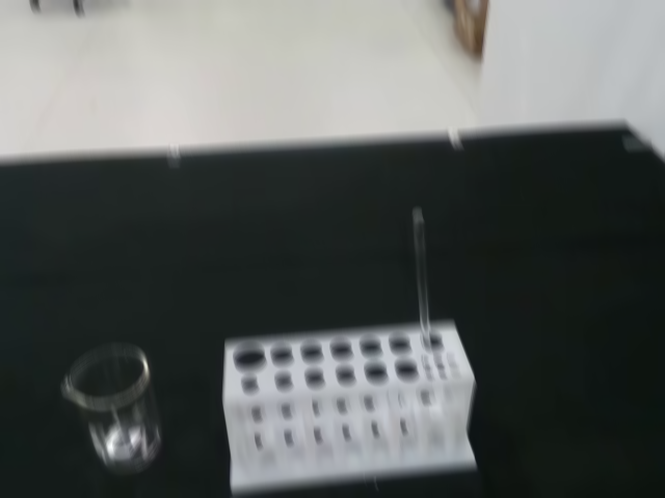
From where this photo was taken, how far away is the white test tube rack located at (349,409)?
23.3 inches
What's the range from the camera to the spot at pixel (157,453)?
24.4 inches
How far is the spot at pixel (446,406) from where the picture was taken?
23.5 inches
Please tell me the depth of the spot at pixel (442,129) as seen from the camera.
109.5 inches
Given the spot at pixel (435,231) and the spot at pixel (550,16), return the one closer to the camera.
the spot at pixel (435,231)
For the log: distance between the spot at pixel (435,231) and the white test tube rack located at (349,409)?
15.4 inches
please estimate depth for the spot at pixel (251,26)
154.8 inches
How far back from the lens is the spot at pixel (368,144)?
44.9 inches
